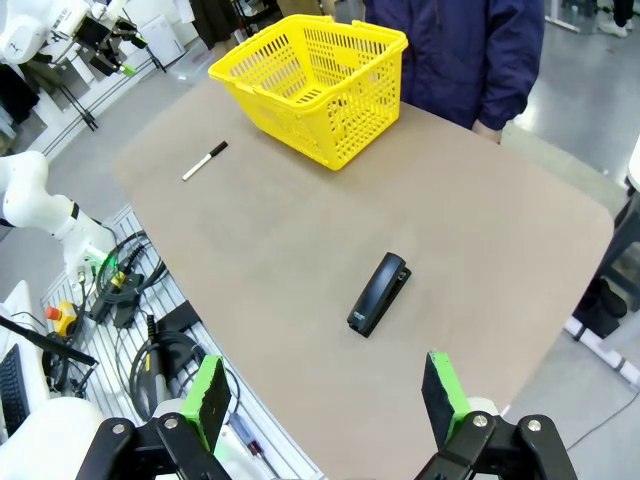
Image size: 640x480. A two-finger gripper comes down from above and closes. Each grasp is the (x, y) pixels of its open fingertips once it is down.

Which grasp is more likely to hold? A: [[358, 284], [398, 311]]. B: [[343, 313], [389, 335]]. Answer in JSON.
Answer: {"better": "A", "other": "off_balance"}

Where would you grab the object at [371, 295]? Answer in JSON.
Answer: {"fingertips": [[361, 280], [399, 309]]}

